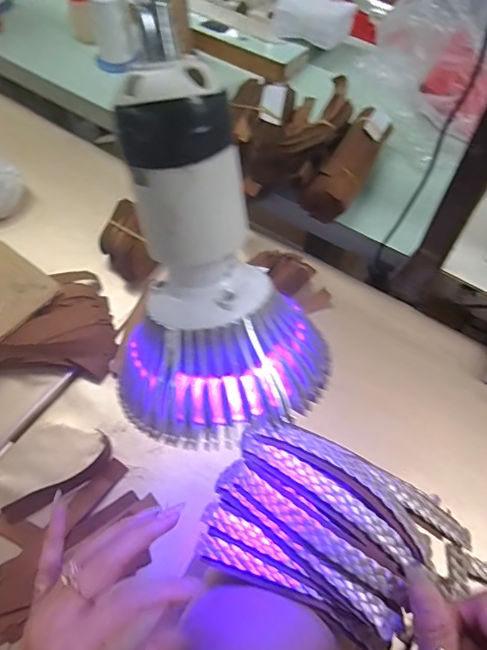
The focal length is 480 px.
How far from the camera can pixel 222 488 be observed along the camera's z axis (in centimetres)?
31.6

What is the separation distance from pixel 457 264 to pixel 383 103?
0.785 feet

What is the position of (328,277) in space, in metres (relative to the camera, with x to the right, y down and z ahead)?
(0.097, -0.055, 0.553)

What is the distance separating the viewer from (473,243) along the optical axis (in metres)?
0.54

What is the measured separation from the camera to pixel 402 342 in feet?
1.70

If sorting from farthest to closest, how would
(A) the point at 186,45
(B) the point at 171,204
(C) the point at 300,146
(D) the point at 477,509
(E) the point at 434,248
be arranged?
(A) the point at 186,45, (C) the point at 300,146, (E) the point at 434,248, (D) the point at 477,509, (B) the point at 171,204

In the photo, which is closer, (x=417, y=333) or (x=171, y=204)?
(x=171, y=204)

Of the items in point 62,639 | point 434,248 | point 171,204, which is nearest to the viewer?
point 171,204

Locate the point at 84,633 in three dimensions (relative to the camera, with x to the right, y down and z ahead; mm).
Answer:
(-79, 154, 240)

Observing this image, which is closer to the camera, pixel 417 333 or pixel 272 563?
pixel 272 563

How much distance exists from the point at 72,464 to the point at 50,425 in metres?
0.04

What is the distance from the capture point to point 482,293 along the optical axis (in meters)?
0.51

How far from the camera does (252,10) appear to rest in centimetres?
76.8

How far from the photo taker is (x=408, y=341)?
0.52 meters

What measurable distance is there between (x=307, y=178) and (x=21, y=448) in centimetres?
40.8

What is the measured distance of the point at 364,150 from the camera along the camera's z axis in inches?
22.01

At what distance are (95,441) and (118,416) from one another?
0.03 meters

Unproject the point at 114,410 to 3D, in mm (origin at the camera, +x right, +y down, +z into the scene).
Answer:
(-123, 82, 460)

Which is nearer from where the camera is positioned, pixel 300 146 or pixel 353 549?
pixel 353 549

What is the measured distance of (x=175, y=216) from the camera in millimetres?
154

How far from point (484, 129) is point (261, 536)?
1.082ft

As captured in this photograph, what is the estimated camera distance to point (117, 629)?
248mm

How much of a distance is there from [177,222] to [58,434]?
0.36 m
